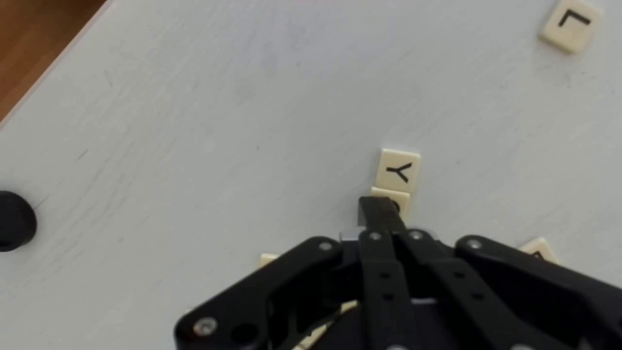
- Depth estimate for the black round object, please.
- Roughly 183 millimetres.
